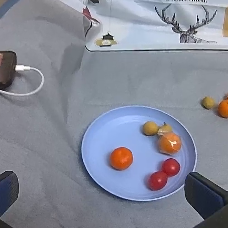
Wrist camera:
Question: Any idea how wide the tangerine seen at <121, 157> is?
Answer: 0.040 m, roughly.

